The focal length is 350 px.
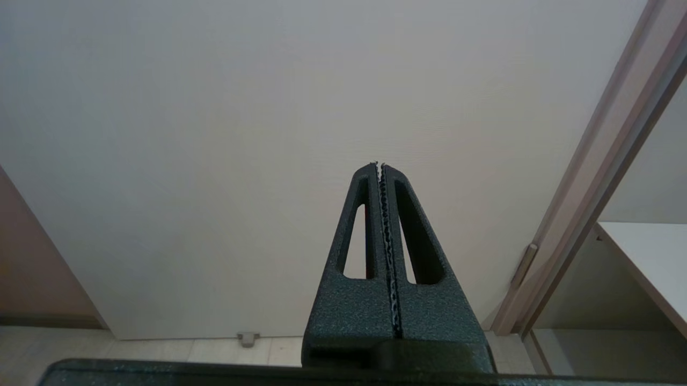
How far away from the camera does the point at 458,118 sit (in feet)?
1.678

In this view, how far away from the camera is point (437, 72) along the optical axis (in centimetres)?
47.0

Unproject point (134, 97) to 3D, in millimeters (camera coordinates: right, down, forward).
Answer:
(-296, -139, 482)

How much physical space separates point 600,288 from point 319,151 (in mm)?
661

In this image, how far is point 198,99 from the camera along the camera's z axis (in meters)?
0.486

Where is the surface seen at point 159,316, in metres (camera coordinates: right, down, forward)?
(-0.425, 0.278, 0.789)

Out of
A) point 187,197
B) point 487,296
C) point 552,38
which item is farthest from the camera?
point 487,296

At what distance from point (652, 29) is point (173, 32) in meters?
0.613

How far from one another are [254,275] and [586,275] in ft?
2.237

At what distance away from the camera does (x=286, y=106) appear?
1.626ft

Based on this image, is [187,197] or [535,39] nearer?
[535,39]

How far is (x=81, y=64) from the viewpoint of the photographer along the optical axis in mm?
453

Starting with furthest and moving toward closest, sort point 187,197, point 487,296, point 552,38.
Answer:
point 487,296 > point 187,197 > point 552,38

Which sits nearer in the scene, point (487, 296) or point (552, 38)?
point (552, 38)

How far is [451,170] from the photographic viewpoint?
56.8 cm

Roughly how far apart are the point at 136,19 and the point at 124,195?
0.972ft

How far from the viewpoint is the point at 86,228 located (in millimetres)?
627

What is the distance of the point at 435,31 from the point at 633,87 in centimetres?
30.3

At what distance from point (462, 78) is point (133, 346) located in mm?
946

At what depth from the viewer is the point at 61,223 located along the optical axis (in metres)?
0.619

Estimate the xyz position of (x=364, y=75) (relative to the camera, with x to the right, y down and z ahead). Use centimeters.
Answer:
(2.8, -16.4, 47.1)

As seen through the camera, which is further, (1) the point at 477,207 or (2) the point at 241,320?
(2) the point at 241,320

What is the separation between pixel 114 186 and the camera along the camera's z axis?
1.875ft
